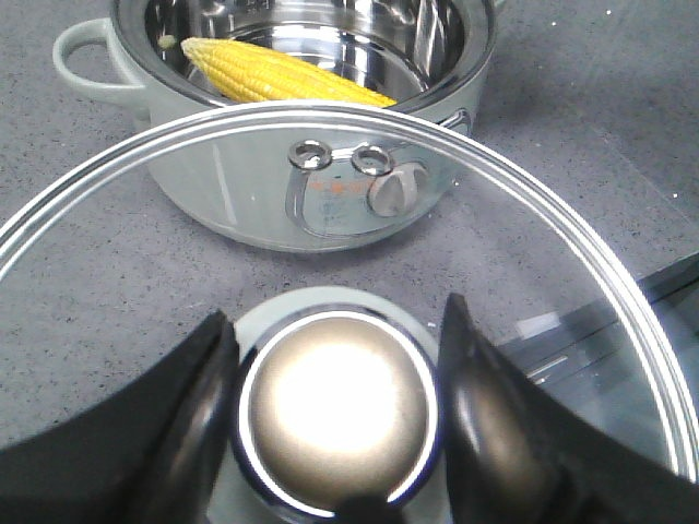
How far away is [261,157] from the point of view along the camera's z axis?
0.28 metres

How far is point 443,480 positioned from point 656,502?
0.05 metres

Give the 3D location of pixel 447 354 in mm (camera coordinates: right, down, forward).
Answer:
(20, 25, 113)

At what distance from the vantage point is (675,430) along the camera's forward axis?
15.8cm

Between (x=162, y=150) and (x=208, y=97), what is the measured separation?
0.359 feet

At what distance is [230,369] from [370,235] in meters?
0.25

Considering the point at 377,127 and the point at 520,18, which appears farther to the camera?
the point at 520,18

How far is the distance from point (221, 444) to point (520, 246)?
1.120 ft

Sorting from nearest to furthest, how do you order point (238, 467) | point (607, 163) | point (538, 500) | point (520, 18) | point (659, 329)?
1. point (538, 500)
2. point (238, 467)
3. point (659, 329)
4. point (607, 163)
5. point (520, 18)

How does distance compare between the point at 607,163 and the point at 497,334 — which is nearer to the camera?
the point at 497,334

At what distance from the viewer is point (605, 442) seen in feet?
0.25

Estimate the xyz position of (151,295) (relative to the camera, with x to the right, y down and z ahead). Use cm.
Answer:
(-13.2, 3.8, 35.7)

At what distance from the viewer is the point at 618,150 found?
1.573 ft

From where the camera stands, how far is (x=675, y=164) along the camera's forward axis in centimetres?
47.3

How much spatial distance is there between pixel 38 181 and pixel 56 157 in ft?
0.09

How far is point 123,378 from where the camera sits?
323mm

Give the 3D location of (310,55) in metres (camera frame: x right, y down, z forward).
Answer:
(-0.033, -0.152, 0.446)

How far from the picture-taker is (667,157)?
47.8 centimetres

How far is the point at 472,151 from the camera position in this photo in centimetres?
19.9

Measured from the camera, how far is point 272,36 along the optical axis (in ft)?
1.46

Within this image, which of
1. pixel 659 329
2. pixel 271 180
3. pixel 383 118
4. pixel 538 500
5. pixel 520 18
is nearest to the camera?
pixel 538 500

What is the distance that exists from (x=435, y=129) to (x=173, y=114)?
0.530ft

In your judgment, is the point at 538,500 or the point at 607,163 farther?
the point at 607,163
